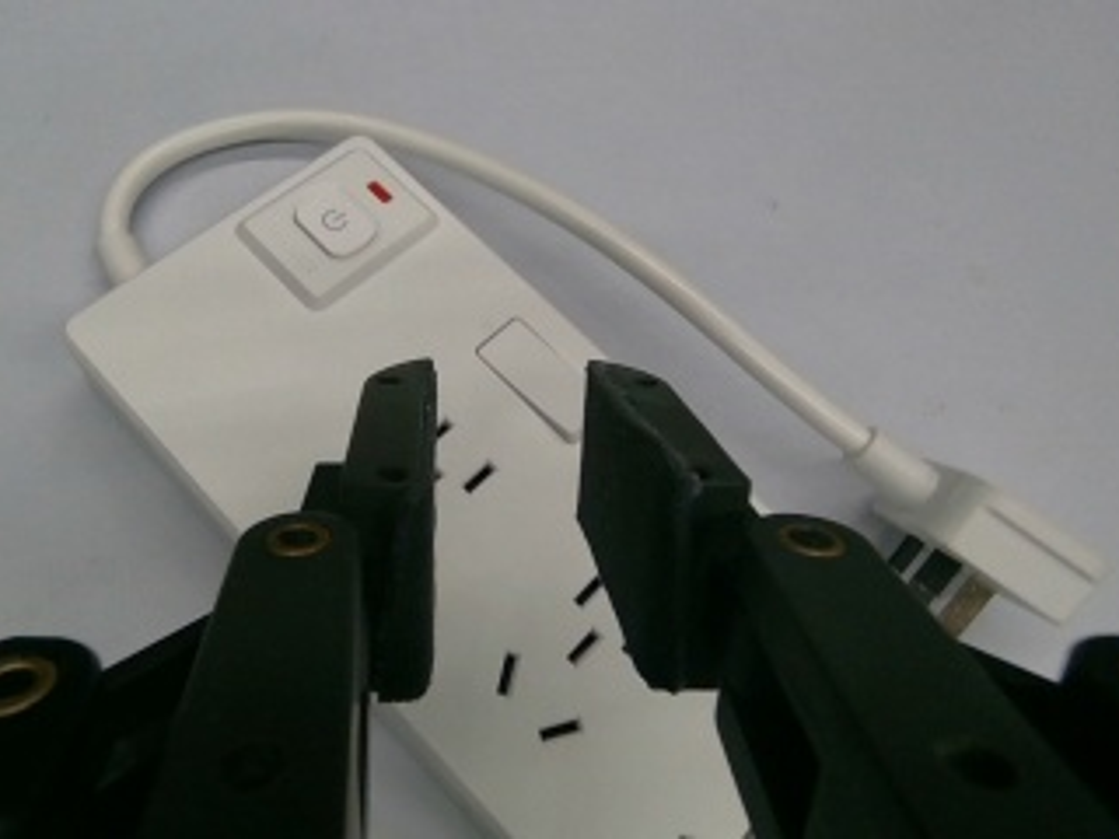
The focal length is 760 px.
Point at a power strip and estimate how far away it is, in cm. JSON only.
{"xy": [340, 284], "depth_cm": 16.6}
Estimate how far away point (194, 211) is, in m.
0.20
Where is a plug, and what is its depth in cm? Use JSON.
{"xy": [938, 501], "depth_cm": 16.2}
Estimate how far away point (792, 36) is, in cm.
25.4
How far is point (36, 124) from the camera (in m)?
0.20
